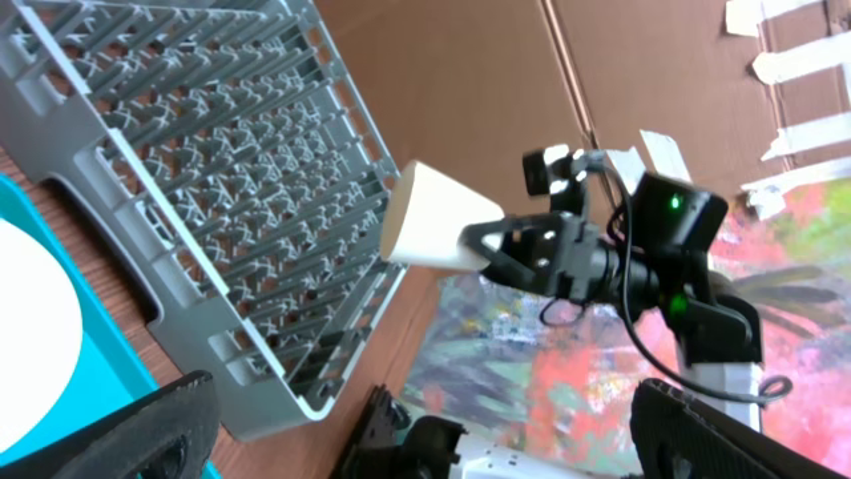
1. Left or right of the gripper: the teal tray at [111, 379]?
Hmm, left.
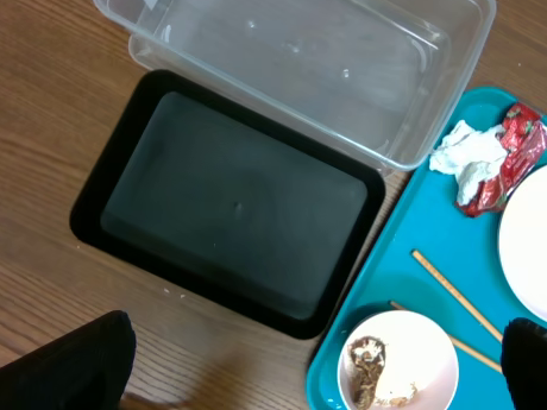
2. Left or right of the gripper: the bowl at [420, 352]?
Hmm, right.
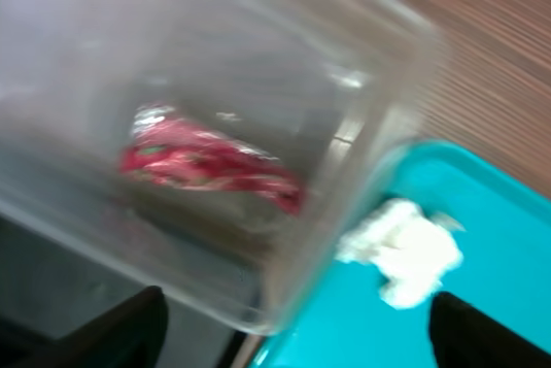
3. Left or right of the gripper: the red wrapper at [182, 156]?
Hmm, left.
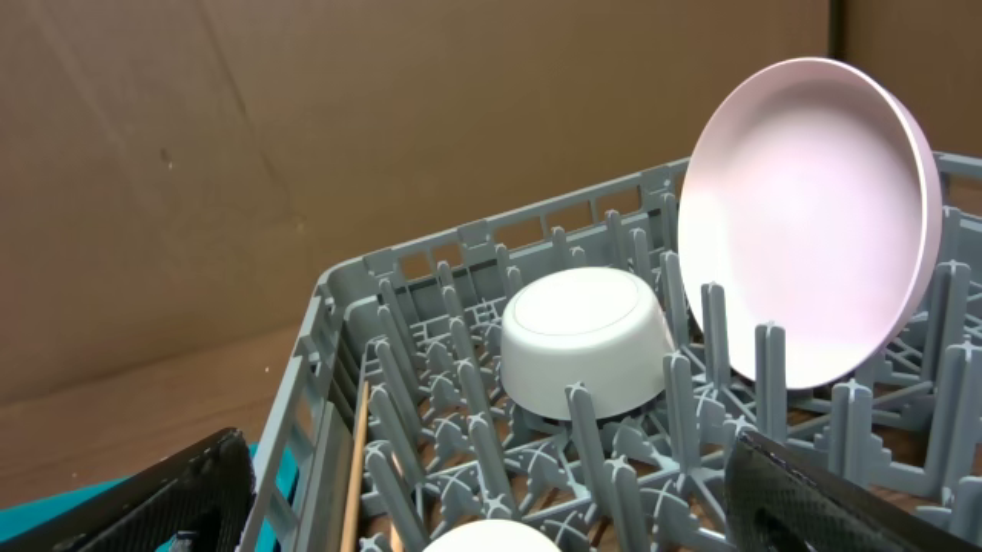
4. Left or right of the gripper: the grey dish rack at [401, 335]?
Hmm, left.
